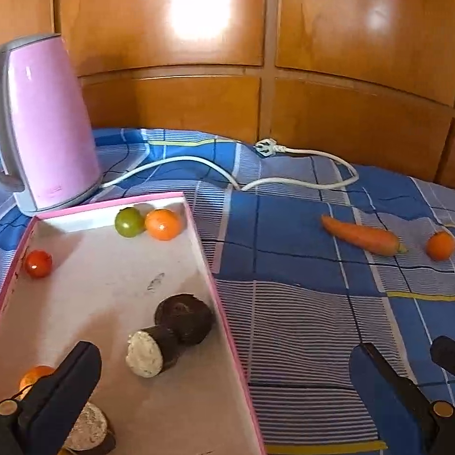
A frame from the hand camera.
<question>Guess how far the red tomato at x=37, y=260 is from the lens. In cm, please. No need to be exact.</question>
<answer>around 26 centimetres</answer>
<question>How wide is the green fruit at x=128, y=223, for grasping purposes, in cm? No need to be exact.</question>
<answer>around 3 centimetres</answer>
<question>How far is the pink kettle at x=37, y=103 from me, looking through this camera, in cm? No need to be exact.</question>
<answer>around 27 centimetres</answer>
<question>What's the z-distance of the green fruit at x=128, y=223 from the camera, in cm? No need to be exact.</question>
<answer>around 30 centimetres</answer>
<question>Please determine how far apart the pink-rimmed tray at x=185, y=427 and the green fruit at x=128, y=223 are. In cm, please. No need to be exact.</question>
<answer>around 21 centimetres</answer>
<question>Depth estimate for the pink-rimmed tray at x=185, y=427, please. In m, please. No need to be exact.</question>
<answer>around 0.17 metres</answer>
